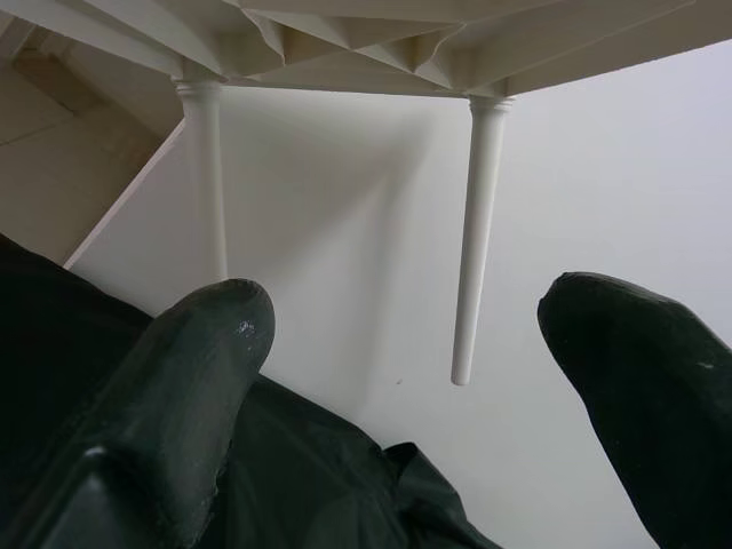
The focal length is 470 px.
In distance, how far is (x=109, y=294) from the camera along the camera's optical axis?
46.0 centimetres

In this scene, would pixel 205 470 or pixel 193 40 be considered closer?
pixel 205 470

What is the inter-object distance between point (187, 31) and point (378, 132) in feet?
0.85

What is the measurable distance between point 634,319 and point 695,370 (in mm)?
13

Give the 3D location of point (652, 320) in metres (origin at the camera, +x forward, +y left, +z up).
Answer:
(0.070, -0.043, -0.007)

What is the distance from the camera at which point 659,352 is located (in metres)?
0.07

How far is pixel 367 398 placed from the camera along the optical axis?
1.645 feet

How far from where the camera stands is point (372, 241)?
0.44 m

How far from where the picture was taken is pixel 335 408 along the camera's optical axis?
1.664ft

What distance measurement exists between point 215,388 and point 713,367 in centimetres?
6.9

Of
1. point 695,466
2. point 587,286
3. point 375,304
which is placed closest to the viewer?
point 695,466

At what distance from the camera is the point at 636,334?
0.233 feet

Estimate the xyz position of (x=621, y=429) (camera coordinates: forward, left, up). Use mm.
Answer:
(74, -40, -25)

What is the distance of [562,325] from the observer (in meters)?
0.09

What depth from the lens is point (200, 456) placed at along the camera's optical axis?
66 millimetres

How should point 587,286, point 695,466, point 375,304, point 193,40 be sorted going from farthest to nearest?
point 375,304, point 193,40, point 587,286, point 695,466

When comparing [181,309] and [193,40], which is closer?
[181,309]

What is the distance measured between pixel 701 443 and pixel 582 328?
29mm

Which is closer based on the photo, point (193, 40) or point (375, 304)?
point (193, 40)

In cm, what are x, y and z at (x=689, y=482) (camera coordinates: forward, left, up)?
(6.1, -4.2, -2.8)

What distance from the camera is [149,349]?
64 millimetres

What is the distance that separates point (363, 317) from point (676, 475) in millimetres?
408
